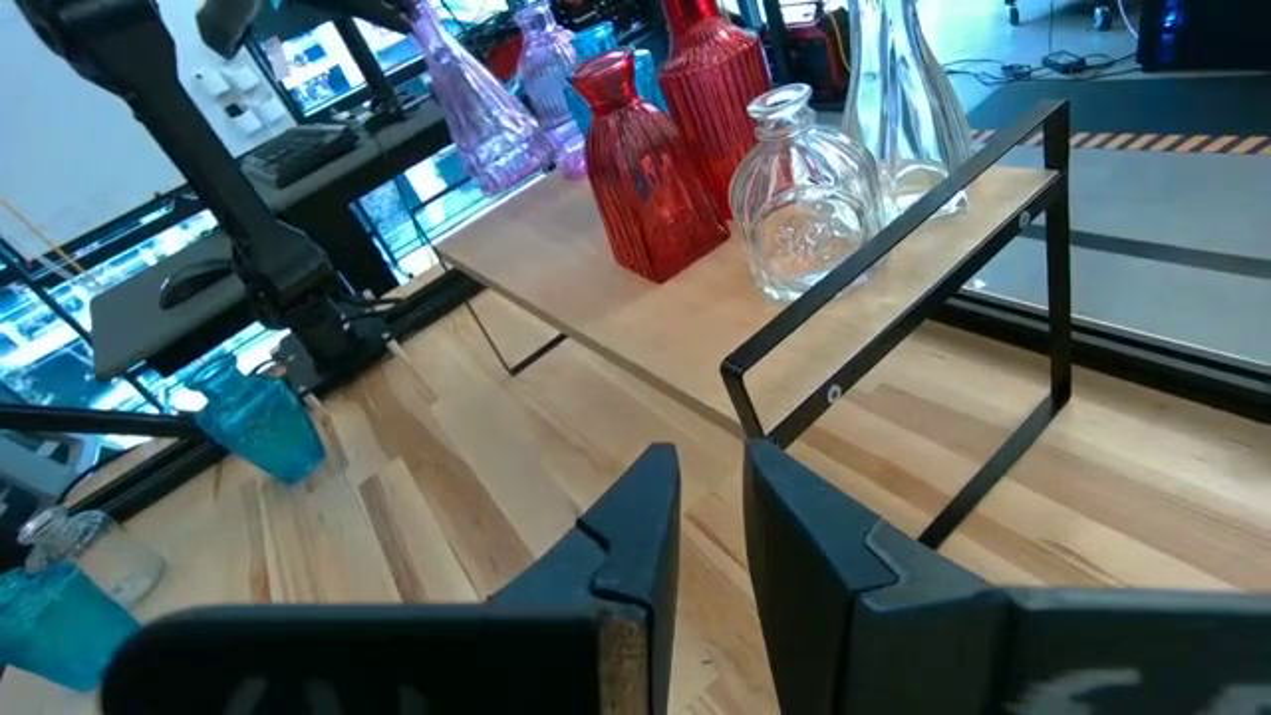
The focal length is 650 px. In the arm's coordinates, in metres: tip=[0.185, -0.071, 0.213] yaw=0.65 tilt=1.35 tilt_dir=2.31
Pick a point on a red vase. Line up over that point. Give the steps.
Red vase: at (664, 221)
Going straight down, the gripper lands: below the image
Error right in the image ≈ -0.022 m
Error up in the image ≈ 0.240 m
Image right, in the arm's axes = (cos(yaw), sin(yaw)) = (cos(0.65), sin(0.65)) = (0.796, 0.605)
Image up, in the arm's axes = (-sin(yaw), cos(yaw)) = (-0.605, 0.796)
Move = error right * image right + error up * image up = -0.022 * (0.796, 0.605) + 0.240 * (-0.605, 0.796) = (-0.163, 0.178) m
New position = tip + move = (0.185, -0.071) + (-0.163, 0.178) = (0.022, 0.107) m
Length of the move = sqrt((-0.163)^2 + 0.178^2) = 0.241 m
Lined up to begin with (within 0.02 m)? 0.241 >= 0.02, so no
